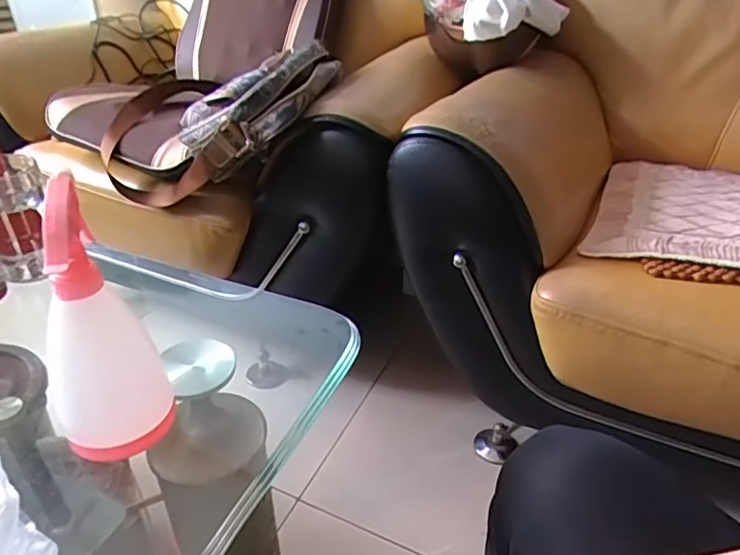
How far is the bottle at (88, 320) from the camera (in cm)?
39.0
